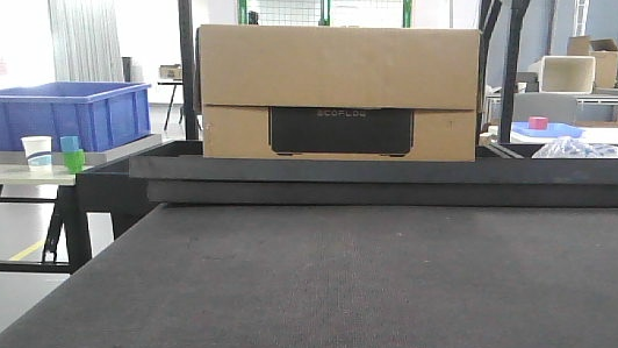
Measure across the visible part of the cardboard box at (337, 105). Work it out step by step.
Real size ≈ 20.8 cm
Edge pixels: (336, 159), (339, 29)
Size in pixels = √((339 − 336)² + (159 − 29)²) = 130 px
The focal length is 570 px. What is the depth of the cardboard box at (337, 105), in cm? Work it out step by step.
Depth = focal length × real size ÷ size in pixels = 570 × 20.8 ÷ 130 = 91.2 cm
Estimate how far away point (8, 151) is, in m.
1.524
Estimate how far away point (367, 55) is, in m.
0.916
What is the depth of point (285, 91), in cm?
92.6
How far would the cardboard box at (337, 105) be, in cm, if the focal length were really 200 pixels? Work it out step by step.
Depth = focal length × real size ÷ size in pixels = 200 × 20.8 ÷ 130 = 32.0 cm
